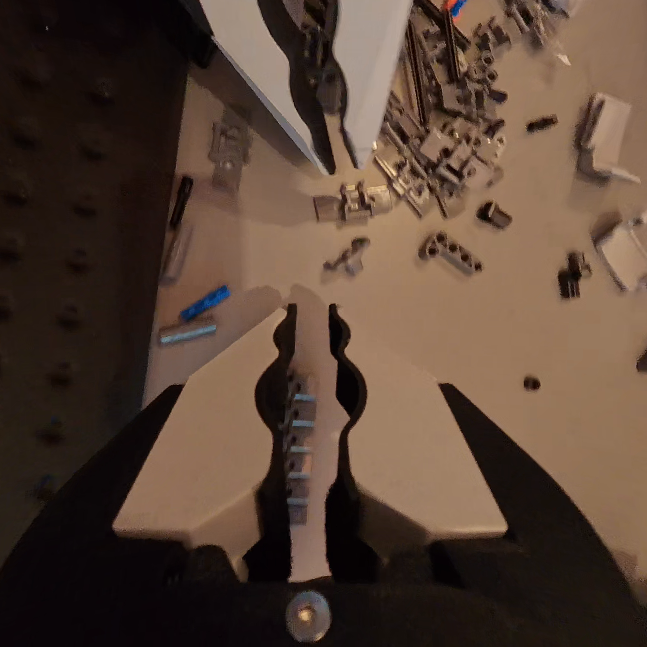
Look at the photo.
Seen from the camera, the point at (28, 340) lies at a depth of 14.2 centimetres.
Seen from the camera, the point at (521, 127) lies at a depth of 22.0 centimetres.
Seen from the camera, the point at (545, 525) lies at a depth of 6.4 centimetres.
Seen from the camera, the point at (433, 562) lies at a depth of 6.0 centimetres.
